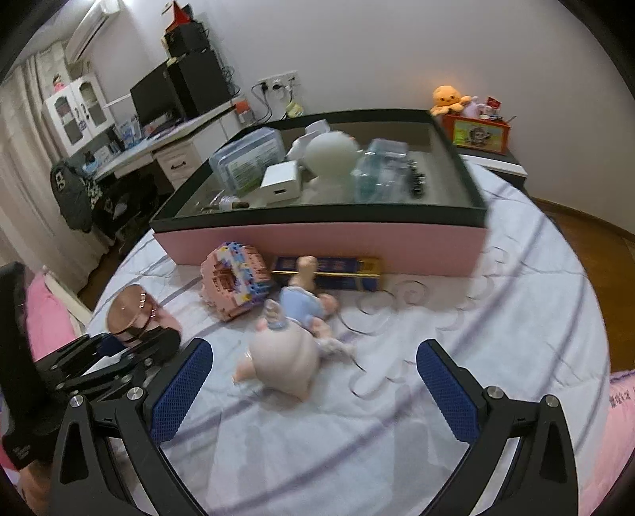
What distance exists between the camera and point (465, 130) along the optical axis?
801 millimetres

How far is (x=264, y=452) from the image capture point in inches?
4.39

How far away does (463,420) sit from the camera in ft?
0.198

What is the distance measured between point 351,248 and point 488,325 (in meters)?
0.108

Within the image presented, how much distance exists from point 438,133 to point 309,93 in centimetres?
119.9

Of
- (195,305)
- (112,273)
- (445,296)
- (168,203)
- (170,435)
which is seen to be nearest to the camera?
(170,435)

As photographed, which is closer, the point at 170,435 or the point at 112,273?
the point at 170,435

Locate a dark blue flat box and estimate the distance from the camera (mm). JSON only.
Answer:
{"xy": [341, 271], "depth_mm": 163}

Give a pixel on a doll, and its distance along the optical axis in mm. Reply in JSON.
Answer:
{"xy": [285, 357], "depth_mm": 119}

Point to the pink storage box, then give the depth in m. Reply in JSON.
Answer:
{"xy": [318, 245], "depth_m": 0.166}

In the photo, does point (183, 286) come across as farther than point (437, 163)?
No

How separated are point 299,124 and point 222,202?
0.173 metres

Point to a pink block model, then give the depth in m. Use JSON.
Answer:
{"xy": [234, 278], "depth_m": 0.180}

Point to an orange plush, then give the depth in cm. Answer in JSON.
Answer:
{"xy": [446, 96], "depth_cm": 74.8}

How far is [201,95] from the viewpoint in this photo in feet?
3.042

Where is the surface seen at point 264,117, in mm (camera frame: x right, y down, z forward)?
(-292, -927, 1240)

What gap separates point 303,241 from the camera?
0.166 m

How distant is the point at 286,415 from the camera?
4.95 inches

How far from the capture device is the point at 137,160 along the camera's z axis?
1.037 m

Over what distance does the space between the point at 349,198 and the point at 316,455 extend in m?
0.201

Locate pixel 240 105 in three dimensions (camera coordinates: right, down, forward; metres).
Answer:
(-0.407, -0.936, 1.098)

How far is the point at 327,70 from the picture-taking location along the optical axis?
0.944m
